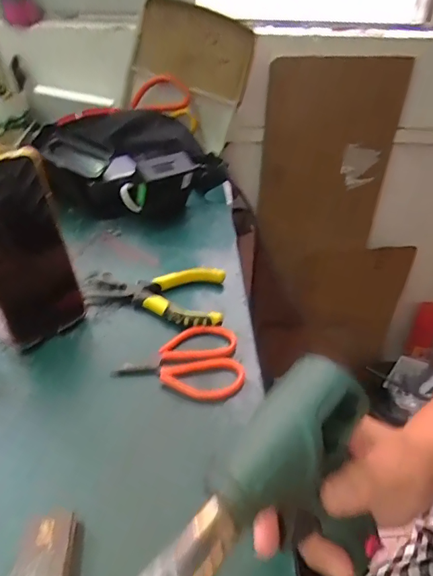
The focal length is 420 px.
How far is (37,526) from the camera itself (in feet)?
0.888

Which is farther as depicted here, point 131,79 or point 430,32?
point 131,79

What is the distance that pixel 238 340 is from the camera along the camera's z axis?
1.399ft

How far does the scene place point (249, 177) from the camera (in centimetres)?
82.2

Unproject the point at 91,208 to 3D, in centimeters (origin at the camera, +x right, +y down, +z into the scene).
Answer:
(-16.7, -10.7, 56.9)

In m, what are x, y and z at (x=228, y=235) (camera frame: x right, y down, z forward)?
(0.016, -0.070, 0.560)

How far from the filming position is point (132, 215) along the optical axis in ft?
1.884

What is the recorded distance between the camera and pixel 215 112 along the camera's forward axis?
0.683 meters

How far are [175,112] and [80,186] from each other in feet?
0.717

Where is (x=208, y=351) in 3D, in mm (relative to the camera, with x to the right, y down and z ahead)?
(-7, 60, 399)

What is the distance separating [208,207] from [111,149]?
0.151 meters

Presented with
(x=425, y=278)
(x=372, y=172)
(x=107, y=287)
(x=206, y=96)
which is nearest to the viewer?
(x=107, y=287)

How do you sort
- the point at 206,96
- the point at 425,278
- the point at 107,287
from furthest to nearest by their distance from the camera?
the point at 425,278
the point at 206,96
the point at 107,287

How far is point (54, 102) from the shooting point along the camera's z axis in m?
0.689

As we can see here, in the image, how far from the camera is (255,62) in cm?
70.5

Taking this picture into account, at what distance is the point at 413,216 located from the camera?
3.017 ft

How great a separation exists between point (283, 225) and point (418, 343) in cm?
45.1

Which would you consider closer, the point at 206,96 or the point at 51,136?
the point at 51,136

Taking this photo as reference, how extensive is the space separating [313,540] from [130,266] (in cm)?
38.1

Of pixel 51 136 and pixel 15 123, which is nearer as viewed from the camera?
pixel 51 136

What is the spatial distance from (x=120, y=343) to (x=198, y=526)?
10.68 inches

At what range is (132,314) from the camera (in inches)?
17.74

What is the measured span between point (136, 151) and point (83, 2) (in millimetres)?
320
